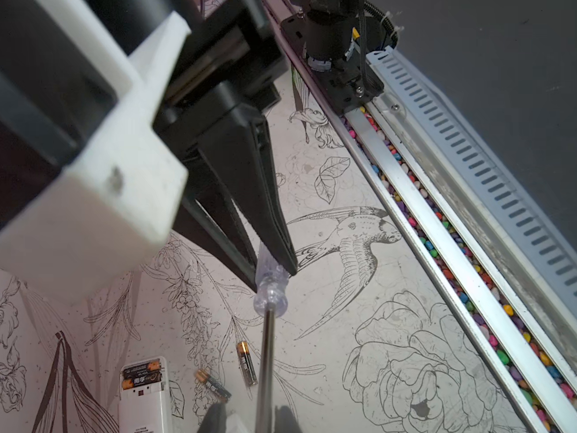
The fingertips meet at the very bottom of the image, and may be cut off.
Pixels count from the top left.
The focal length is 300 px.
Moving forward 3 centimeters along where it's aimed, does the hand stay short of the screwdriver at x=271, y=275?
Yep
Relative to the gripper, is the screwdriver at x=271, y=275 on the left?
Nope
